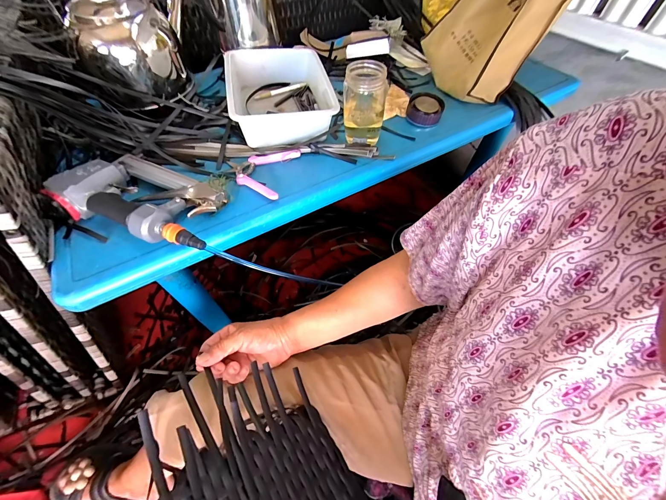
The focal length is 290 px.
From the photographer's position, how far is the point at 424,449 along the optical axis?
1.139 ft

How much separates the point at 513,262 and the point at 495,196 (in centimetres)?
4.7

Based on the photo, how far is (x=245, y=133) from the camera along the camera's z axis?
550 millimetres

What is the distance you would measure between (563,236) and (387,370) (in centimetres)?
34.0

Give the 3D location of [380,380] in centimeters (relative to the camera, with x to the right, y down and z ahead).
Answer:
(7.2, 19.8, 43.6)

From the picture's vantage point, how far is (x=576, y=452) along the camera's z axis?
0.161m

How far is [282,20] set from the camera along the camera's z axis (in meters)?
0.822

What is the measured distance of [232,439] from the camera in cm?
31.3

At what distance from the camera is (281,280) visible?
961 mm

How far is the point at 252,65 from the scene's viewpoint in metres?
0.675

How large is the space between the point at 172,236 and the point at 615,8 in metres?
1.076

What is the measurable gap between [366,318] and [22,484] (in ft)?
2.967

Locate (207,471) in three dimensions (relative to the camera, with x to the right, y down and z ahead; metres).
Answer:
(-0.124, 0.218, 0.283)

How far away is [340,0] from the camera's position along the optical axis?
858 mm

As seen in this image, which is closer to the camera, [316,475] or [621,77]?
[316,475]

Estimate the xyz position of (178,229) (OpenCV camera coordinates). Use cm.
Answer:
(-23.2, -3.0, 43.1)

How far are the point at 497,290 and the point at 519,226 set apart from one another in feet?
0.158

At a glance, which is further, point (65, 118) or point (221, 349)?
point (65, 118)

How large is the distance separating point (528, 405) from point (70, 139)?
0.827 m

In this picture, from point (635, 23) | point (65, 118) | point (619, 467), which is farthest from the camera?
point (635, 23)

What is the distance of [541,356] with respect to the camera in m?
0.167

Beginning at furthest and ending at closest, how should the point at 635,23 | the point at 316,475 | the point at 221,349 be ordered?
the point at 635,23
the point at 221,349
the point at 316,475
